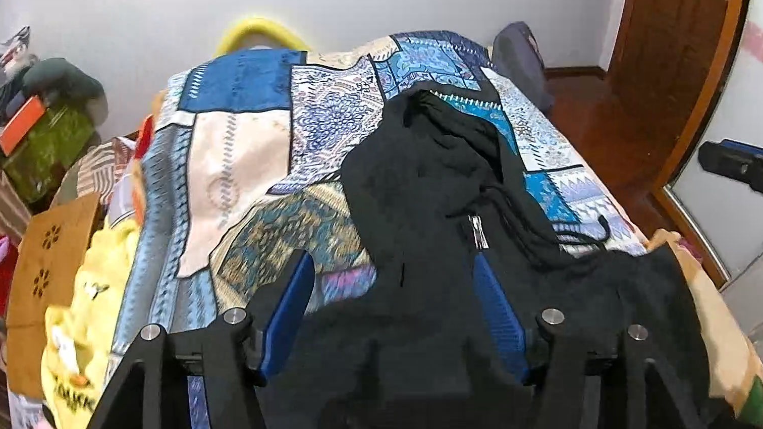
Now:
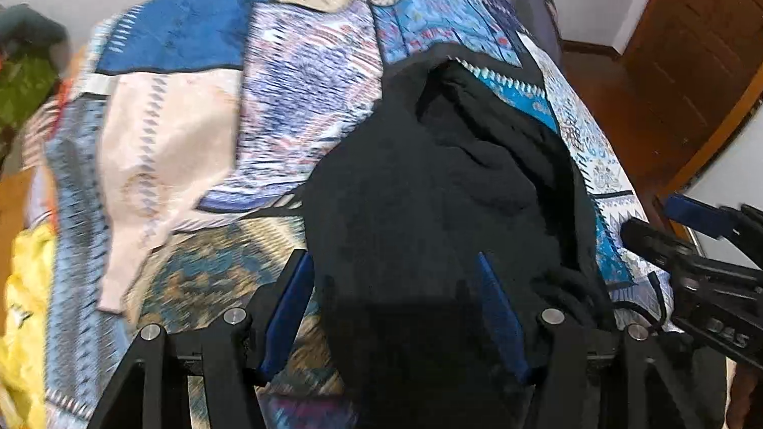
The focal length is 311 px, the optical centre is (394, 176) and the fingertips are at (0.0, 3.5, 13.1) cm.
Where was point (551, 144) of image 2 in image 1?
[491, 131]
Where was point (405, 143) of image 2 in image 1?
[396, 136]
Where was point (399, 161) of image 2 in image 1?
[395, 148]
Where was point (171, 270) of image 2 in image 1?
[254, 222]
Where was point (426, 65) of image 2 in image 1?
[407, 94]
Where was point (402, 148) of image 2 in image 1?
[396, 140]
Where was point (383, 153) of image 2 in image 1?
[384, 143]
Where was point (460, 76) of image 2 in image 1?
[430, 99]
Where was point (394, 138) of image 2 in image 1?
[391, 136]
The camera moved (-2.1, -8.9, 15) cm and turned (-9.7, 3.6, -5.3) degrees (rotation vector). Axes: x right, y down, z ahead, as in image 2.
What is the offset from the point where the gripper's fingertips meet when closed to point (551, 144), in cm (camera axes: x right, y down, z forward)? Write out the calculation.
Same point in image 1: (491, 131)
Lens distortion: too large to triangulate
Estimated depth ~ 22.8 cm
Right of the camera ~ 12.7 cm
Down from the camera ~ -2.6 cm
From the fingertips = (right, down, depth) - fingertips = (12.7, -2.6, 22.8) - (0.0, 3.5, 13.1) = (12.7, -6.1, 9.7) cm
Between the fingers? no
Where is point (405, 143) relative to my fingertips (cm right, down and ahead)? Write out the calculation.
Same point in image 1: (396, 136)
Lens distortion: small
With the camera's turn undone = (396, 136) rotated by (9.7, -3.6, 5.3) degrees = (382, 80)
Disparity in y = 80 - 143 = -63 px
Pixels from centre = 80 - 176 = -96 px
Depth = (focal length * move down - pixels from centre * move ahead) / disparity = (311 * (-8.9) - (-96) * 15) / (-63) = (-2767.9 - (-1440)) / (-63) = -1327.9 / (-63) = 21.1 cm
Right of the camera = (x - centre x) * depth / focal length = (405 - 394) * 21.1 / 311 = 0.7 cm
Down from the camera = (y - centre y) * depth / focal length = (143 - 176) * 21.1 / 311 = -2.2 cm
From the fingertips = (right, down, depth) - fingertips = (0.7, -2.2, 21.1) - (0.0, 3.5, 13.1) = (0.7, -5.7, 8.0) cm
Between the fingers? no
